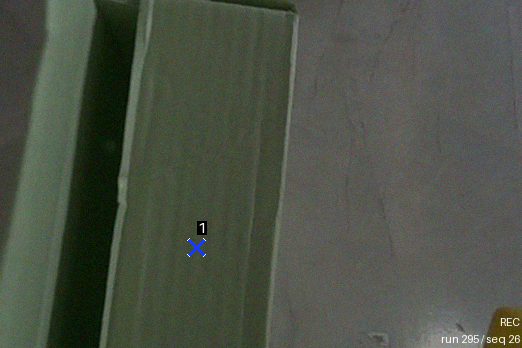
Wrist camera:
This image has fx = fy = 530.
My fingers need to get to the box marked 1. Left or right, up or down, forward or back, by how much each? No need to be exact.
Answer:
left 4 millimetres, up 1 millimetre, forward 25 millimetres
